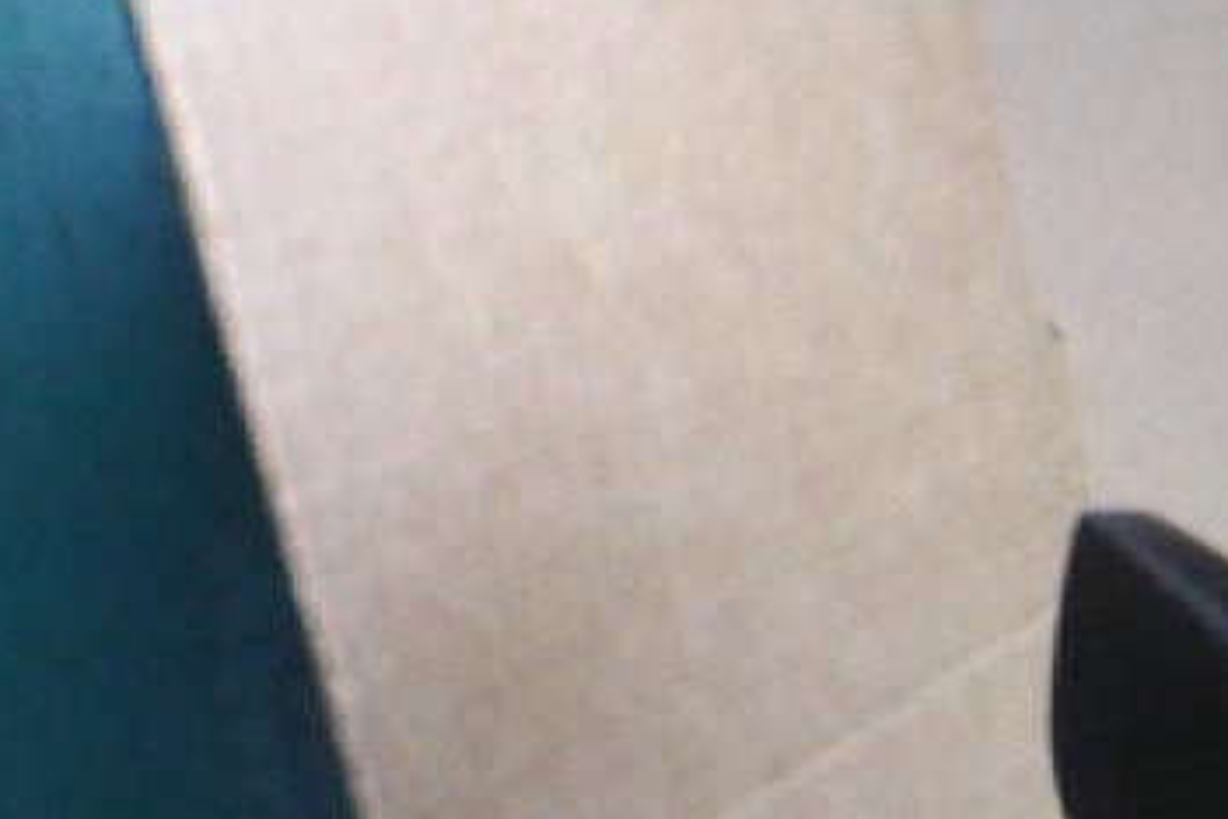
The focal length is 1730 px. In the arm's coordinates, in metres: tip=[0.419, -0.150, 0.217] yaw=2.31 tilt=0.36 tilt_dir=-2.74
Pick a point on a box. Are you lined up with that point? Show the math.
Box: at (834, 75)
Spot straight below the gripper: (441, 596)
Gap right in the picture ≈ 0.042 m
Gap up in the picture ≈ 0.043 m
Picture right, in the arm's axes = (cos(yaw), sin(yaw)) = (cos(2.31), sin(2.31)) = (-0.674, 0.739)
Picture up, in the arm's axes = (-sin(yaw), cos(yaw)) = (-0.739, -0.674)
Move = gap right · picture right + gap up · picture up = 0.042 · (-0.674, 0.739) + 0.043 · (-0.739, -0.674) = (-0.060, 0.002) m
Goal = tip + move = (0.419, -0.150) + (-0.060, 0.002) = (0.359, -0.148) m
Length of the move = √((-0.060)² + 0.002²) = 0.060 m
Lined up (within 0.02 m)? 0.060 ≥ 0.02, so no
